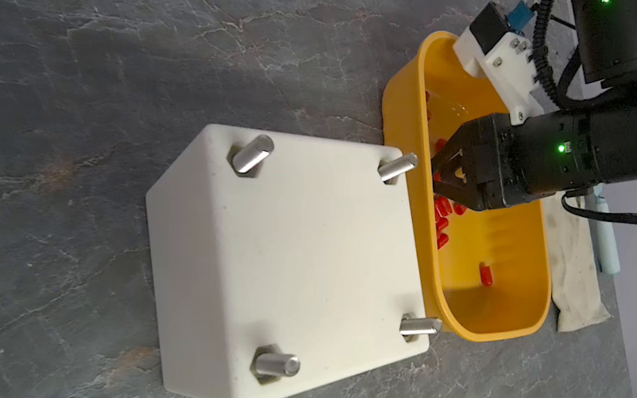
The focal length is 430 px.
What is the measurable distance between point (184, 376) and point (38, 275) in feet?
0.288

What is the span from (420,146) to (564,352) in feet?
1.140

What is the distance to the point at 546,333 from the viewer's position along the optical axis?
0.465m

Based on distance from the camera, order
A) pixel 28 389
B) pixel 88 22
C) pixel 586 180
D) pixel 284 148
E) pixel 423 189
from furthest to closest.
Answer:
pixel 423 189 > pixel 88 22 > pixel 586 180 > pixel 28 389 > pixel 284 148

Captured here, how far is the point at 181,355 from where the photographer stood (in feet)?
0.728

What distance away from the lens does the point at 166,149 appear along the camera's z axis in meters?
0.289

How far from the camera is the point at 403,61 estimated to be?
1.402ft

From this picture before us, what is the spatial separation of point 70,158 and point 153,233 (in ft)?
0.180

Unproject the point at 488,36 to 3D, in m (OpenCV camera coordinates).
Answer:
(0.130, -0.114, 0.320)

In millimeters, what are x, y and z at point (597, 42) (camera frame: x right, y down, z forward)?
(160, -84, 231)

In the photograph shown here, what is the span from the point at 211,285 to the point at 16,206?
4.89 inches

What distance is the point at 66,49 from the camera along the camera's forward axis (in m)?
0.276

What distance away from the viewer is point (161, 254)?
0.805ft

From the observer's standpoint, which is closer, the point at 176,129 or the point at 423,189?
the point at 176,129

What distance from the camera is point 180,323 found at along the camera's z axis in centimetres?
22.0

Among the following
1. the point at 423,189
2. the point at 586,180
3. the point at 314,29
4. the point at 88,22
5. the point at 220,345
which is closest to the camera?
the point at 220,345

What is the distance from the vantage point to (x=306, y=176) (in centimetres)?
20.4

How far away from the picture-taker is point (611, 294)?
578 mm

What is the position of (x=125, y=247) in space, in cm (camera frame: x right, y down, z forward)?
(-10.3, 2.7, 26.4)

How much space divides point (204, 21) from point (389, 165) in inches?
6.84

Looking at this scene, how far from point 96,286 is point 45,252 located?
0.027m

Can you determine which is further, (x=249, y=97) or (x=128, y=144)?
(x=249, y=97)

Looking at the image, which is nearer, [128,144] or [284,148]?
[284,148]
